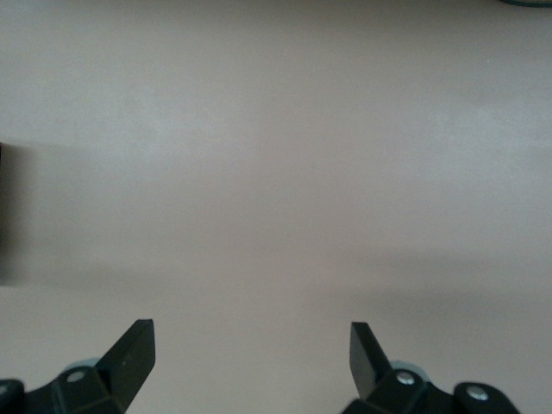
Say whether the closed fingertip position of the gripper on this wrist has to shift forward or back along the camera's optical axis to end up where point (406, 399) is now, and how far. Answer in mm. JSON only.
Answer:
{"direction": "back", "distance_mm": 69}

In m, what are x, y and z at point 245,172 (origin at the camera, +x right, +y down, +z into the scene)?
(-0.055, -0.061, 0.559)

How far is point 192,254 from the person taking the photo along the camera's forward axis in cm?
57.6

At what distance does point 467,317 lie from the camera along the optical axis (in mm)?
567

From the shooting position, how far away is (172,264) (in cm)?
57.9

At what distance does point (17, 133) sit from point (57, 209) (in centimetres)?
14.5

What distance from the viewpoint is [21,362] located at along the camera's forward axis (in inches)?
23.86

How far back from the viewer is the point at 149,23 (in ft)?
1.783

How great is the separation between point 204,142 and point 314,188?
0.650 feet

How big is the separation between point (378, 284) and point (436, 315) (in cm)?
11.5

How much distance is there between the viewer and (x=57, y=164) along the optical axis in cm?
57.1

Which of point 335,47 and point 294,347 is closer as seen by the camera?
point 335,47

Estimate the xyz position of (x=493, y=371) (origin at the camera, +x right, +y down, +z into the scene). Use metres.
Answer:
(0.374, 0.283, 0.573)

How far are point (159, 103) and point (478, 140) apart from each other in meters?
0.528

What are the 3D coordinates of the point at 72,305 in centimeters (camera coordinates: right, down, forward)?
(-36.8, 17.5, 59.3)

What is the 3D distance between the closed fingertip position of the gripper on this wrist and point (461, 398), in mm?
94

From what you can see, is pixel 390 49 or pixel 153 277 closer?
pixel 390 49

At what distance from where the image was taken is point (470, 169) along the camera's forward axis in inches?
21.45

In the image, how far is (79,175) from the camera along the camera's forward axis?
0.571m

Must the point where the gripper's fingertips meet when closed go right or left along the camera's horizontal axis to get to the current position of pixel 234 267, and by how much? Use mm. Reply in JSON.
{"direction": "left", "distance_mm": 65}

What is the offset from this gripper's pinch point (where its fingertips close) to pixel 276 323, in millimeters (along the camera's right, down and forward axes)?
(8, 141, 417)

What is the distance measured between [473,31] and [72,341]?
86.4cm

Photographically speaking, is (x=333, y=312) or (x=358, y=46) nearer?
(x=358, y=46)

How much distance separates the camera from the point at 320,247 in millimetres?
566

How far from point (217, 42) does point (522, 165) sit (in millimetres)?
537
